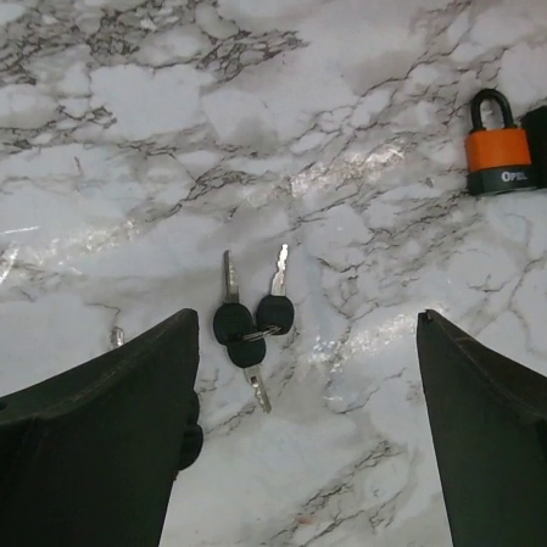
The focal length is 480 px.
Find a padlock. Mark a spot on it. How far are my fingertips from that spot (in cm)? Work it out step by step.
Where the fingertips would meet: pixel (308, 320), depth: about 14.9 cm
Padlock: pixel (497, 154), depth: about 31.4 cm
Forward = object depth - fingertip depth = 31.4 - 14.9 = 16.5 cm
Right of the fingertips: about 11.8 cm
Down from the fingertips: about -8.9 cm
Total distance = sqrt(forward^2 + right^2 + down^2) = sqrt(16.5^2 + 11.8^2 + (-8.9)^2) = 22.2 cm
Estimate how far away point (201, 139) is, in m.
0.27
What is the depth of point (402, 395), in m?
0.32
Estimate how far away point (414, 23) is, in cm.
31.7
